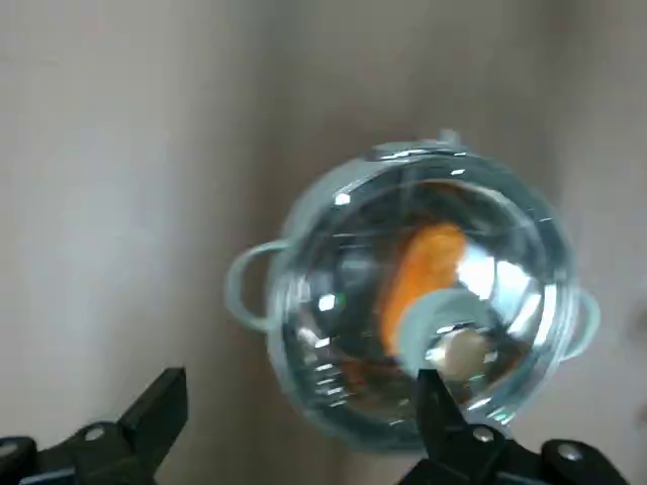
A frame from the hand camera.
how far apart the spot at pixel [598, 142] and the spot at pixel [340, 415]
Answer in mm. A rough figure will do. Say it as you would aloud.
four hundred millimetres

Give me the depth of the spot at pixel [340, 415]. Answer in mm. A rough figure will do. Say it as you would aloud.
three hundred thirteen millimetres

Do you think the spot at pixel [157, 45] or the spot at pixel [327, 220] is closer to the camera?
the spot at pixel [327, 220]

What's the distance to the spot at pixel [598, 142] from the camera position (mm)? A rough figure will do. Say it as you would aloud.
four hundred twenty-eight millimetres

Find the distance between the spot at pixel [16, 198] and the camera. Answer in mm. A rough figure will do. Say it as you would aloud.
three hundred seventy-eight millimetres

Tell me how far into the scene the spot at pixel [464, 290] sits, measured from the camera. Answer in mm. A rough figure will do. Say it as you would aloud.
two hundred sixty-six millimetres

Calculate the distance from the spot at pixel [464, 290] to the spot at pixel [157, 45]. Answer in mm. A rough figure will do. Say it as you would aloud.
three hundred forty-seven millimetres

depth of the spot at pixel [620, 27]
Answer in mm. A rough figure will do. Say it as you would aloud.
four hundred three millimetres

